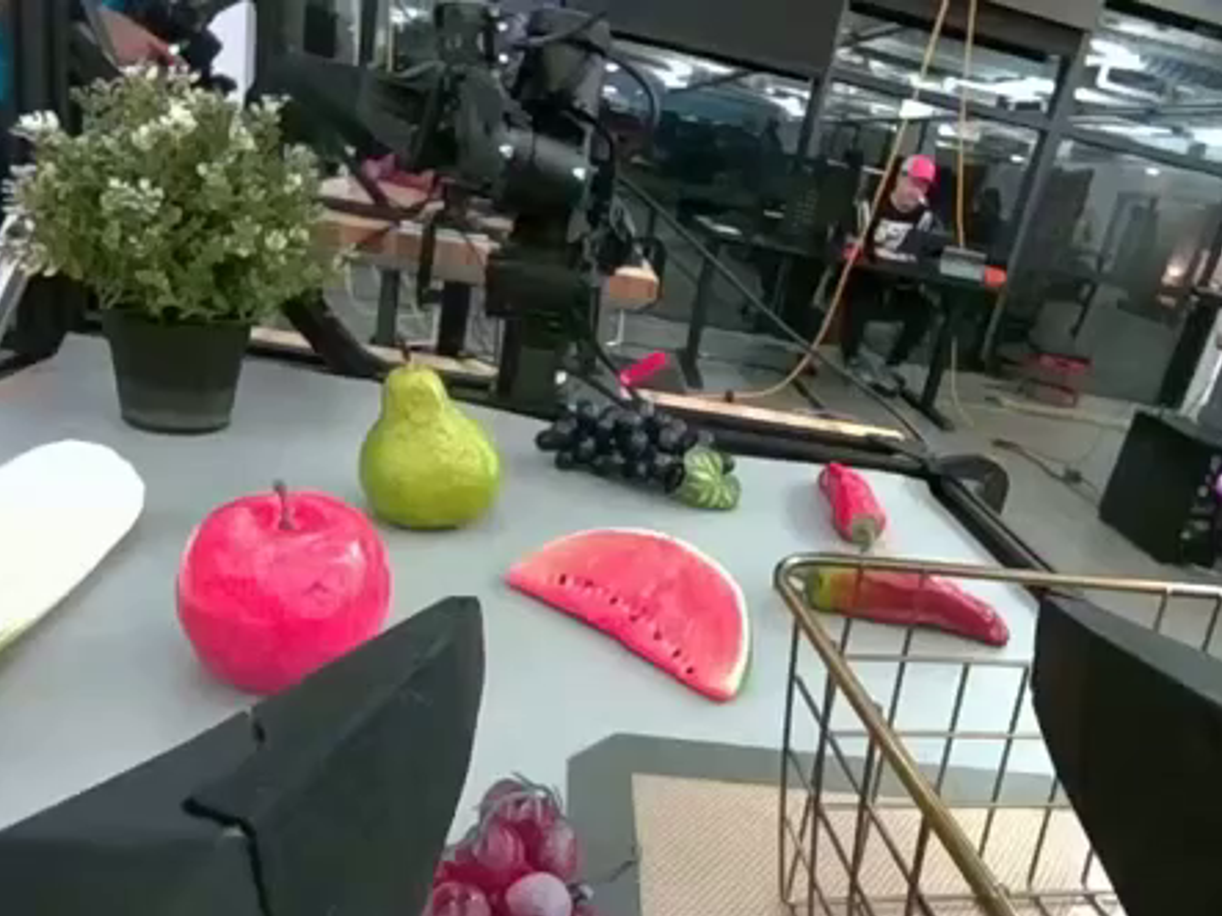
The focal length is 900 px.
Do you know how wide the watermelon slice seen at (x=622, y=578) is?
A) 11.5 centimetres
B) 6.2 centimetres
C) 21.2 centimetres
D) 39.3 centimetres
B
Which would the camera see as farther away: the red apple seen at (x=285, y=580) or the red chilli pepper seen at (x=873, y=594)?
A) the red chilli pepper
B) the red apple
A
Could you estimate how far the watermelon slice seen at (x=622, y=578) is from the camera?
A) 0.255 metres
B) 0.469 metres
B
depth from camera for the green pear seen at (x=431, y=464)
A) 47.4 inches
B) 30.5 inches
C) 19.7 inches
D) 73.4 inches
C
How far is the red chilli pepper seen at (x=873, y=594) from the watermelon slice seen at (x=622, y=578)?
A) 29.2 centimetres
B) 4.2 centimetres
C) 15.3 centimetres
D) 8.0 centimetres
C
